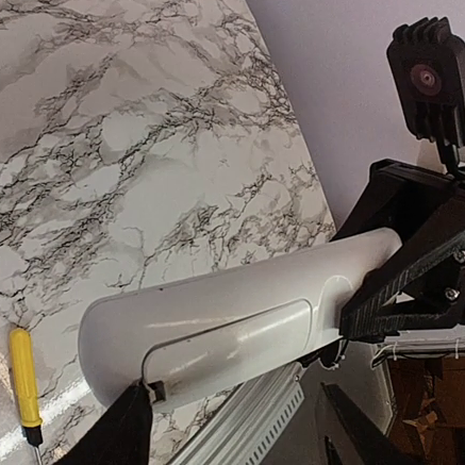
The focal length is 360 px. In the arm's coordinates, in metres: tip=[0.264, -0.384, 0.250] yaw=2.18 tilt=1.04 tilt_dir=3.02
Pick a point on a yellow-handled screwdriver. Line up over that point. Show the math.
Yellow-handled screwdriver: at (20, 337)
Spot straight below the gripper: (200, 397)
Error right in the image ≈ 0.002 m
Error up in the image ≈ 0.002 m
Image right, in the arm's axes = (cos(yaw), sin(yaw)) = (cos(2.18), sin(2.18)) = (-0.572, 0.820)
Image up, in the arm's axes = (-sin(yaw), cos(yaw)) = (-0.820, -0.572)
Move = error right * image right + error up * image up = 0.002 * (-0.572, 0.820) + 0.002 * (-0.820, -0.572) = (-0.003, 0.000) m
New position = tip + move = (0.264, -0.384) + (-0.003, 0.000) = (0.261, -0.384) m
Length of the move = sqrt((-0.003)^2 + 0.000^2) = 0.003 m
Lined up before the move (within 0.02 m)? 0.003 < 0.02, so yes
